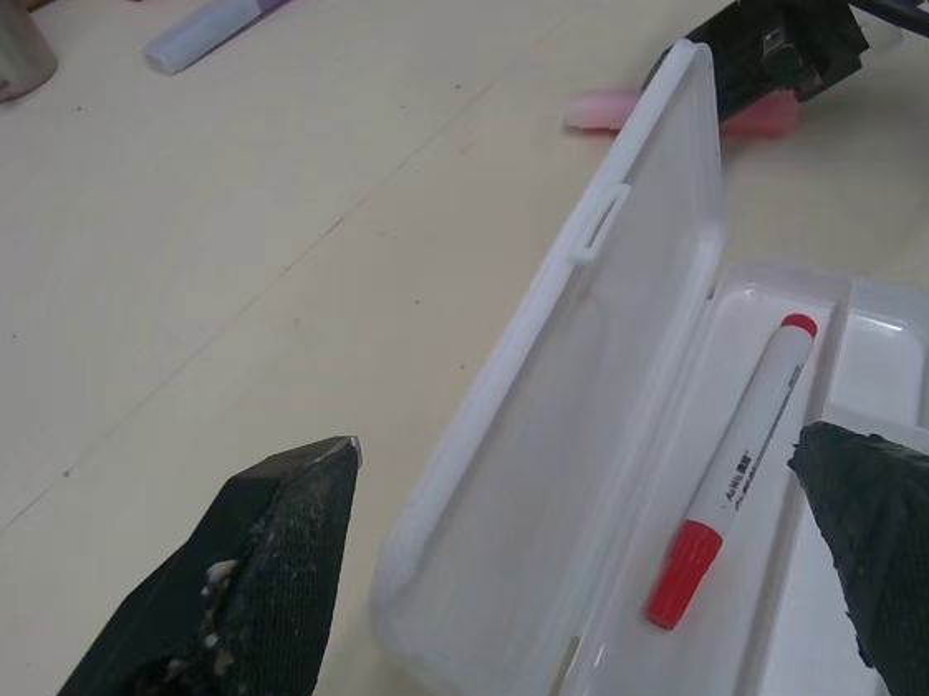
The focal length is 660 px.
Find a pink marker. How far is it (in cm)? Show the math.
Location: (752, 426)
Opposite edges: (711, 460), (753, 480)
Span in pixels = sqrt((753 - 711)**2 + (480 - 460)**2) = 47 px
True span ~ 1.5 cm
Distance from the camera = focal length * true span / span in pixels = 660 * 1.5 / 47 = 21.1 cm
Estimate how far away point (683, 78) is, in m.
0.183
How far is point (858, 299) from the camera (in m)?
0.251
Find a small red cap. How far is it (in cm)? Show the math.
Location: (697, 546)
Opposite edges: (657, 624), (706, 526)
Span in pixels = sqrt((706 - 657)**2 + (624 - 526)**2) = 110 px
True span ~ 3.3 cm
Distance from the camera = focal length * true span / span in pixels = 660 * 3.3 / 110 = 19.8 cm
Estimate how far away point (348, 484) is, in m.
0.100
